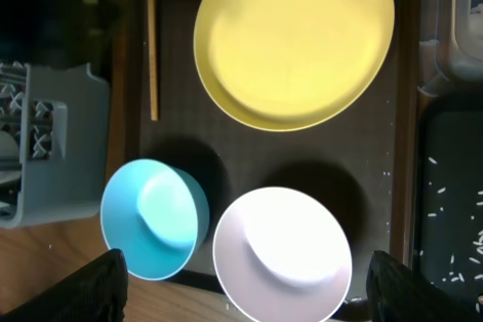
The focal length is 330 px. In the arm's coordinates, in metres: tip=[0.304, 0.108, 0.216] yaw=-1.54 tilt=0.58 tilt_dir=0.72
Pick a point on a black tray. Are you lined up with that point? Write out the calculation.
Black tray: at (329, 160)
Where the gripper would land: (340, 199)
Offset right in the image: about -0.009 m
Offset up in the image: about 0.034 m
Image right, in the arm's axes = (cos(yaw), sin(yaw)) = (cos(-1.54), sin(-1.54)) = (0.031, -1.000)
Image up, in the arm's axes = (-sin(yaw), cos(yaw)) = (1.000, 0.031)
Move = offset right * image right + offset up * image up = -0.009 * (0.031, -1.000) + 0.034 * (1.000, 0.031) = (0.034, 0.010) m
Goal = tip + move = (0.304, 0.108) + (0.034, 0.010) = (0.338, 0.118) m
Distance to move = sqrt(0.034^2 + 0.010^2) = 0.035 m
Lined up (within 0.02 m)? 0.035 >= 0.02, so no
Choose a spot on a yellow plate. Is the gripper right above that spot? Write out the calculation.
Yellow plate: at (292, 32)
Where the gripper would land: (340, 199)
Offset right in the image: about -0.043 m
Offset up in the image: about 0.156 m
Image right, in the arm's axes = (cos(yaw), sin(yaw)) = (cos(-1.54), sin(-1.54)) = (0.031, -1.000)
Image up, in the arm's axes = (-sin(yaw), cos(yaw)) = (1.000, 0.031)
Move = offset right * image right + offset up * image up = -0.043 * (0.031, -1.000) + 0.156 * (1.000, 0.031) = (0.155, 0.048) m
Goal = tip + move = (0.304, 0.108) + (0.155, 0.048) = (0.459, 0.156) m
Distance to move = sqrt(0.155^2 + 0.048^2) = 0.162 m
Lined up (within 0.02 m)? 0.162 >= 0.02, so no
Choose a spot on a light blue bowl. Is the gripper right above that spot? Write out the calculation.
Light blue bowl: at (154, 206)
Where the gripper would land: (340, 199)
Offset right in the image: about -0.205 m
Offset up in the image: about -0.019 m
Image right, in the arm's axes = (cos(yaw), sin(yaw)) = (cos(-1.54), sin(-1.54)) = (0.031, -1.000)
Image up, in the arm's axes = (-sin(yaw), cos(yaw)) = (1.000, 0.031)
Move = offset right * image right + offset up * image up = -0.205 * (0.031, -1.000) + (-0.019) * (1.000, 0.031) = (-0.025, 0.204) m
Goal = tip + move = (0.304, 0.108) + (-0.025, 0.204) = (0.279, 0.312) m
Distance to move = sqrt((-0.025)^2 + 0.204^2) = 0.206 m
Lined up (within 0.02 m)? 0.206 >= 0.02, so no
